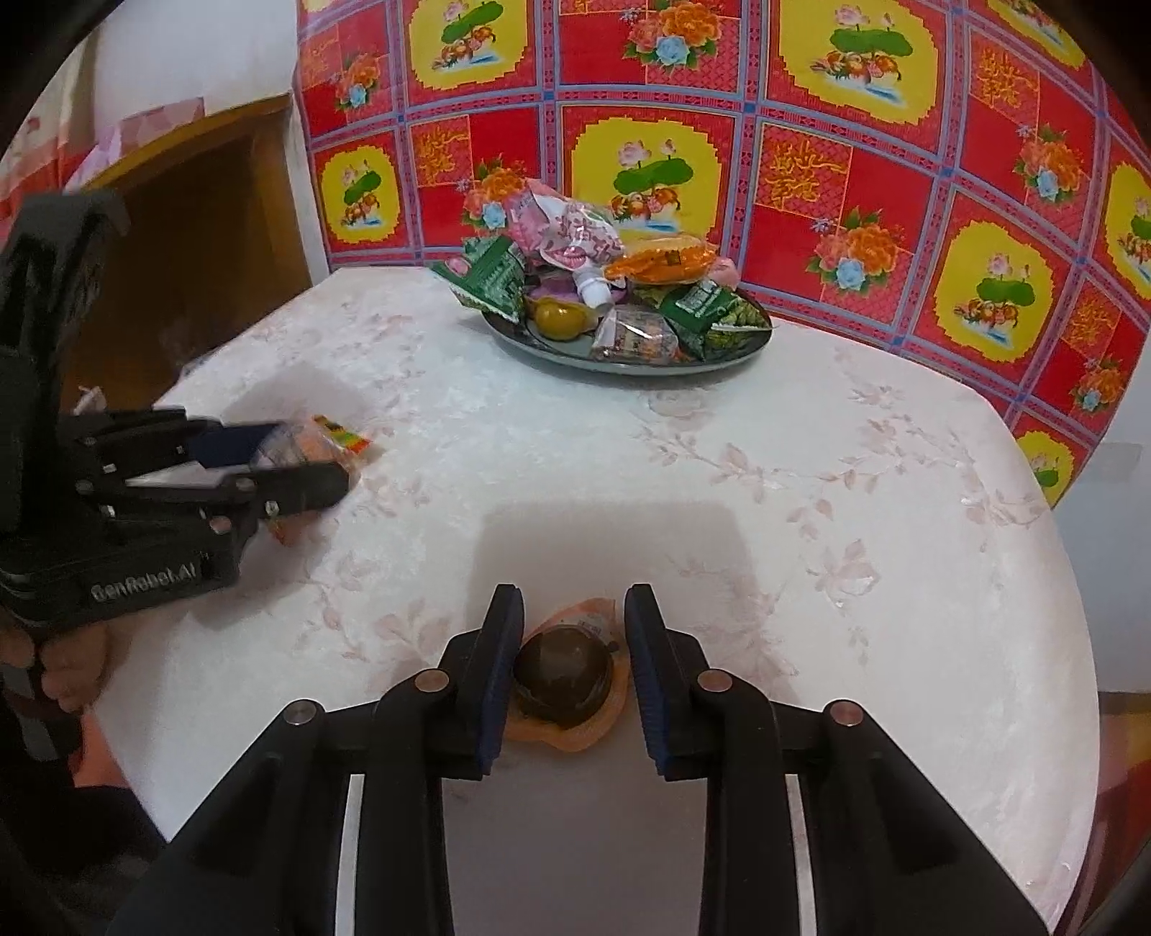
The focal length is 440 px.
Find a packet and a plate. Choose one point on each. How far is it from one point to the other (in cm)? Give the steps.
Packet: pixel (637, 336), depth ≈ 20.2 cm
Plate: pixel (521, 336), depth ≈ 22.7 cm
Gap in the image plane ≈ 5.9 cm
Depth gap = 22.7 - 20.2 = 2.5 cm
Straight-line distance = √(gap in the image plane² + depth gap²) = √(5.9² + 2.5²) = 6.4 cm
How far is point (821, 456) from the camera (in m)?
0.178
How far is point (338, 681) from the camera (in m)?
0.111
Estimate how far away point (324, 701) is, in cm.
10.6
